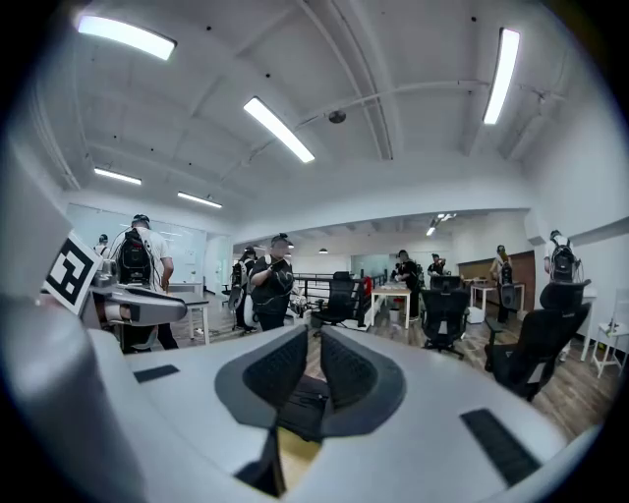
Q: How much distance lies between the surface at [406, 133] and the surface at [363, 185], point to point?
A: Around 1.32 m.
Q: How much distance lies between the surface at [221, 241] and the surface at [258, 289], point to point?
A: Around 4.67 m.
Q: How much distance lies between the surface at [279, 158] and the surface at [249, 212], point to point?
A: Around 2.39 m.
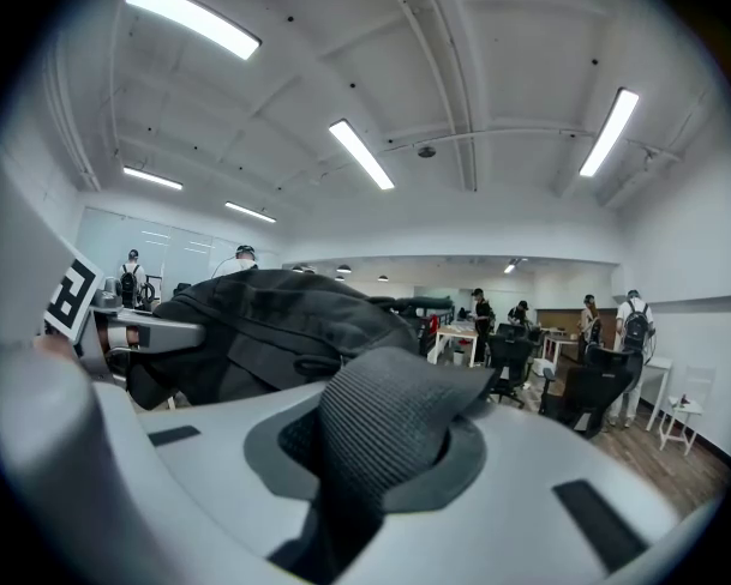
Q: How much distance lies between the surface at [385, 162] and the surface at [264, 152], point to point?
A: Around 2.31 m.
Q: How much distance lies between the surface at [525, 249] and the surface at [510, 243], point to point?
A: Around 0.26 m.
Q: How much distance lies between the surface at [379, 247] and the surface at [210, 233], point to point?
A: Around 4.33 m.
